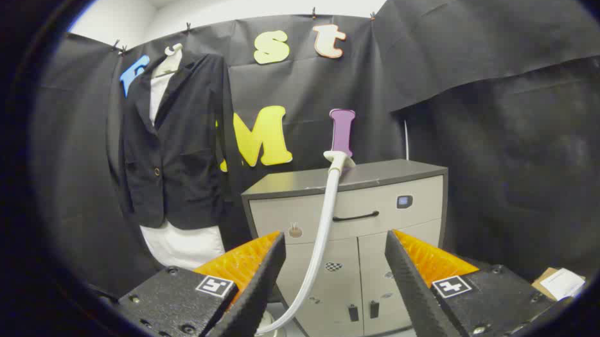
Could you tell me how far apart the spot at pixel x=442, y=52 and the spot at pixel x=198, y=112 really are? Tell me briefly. Looks like 85.5 centimetres.
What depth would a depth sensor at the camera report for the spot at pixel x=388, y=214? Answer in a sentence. It's roughly 46.1 centimetres from the lens.
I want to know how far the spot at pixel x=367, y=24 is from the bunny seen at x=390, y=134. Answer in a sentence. I can't spot any bunny.
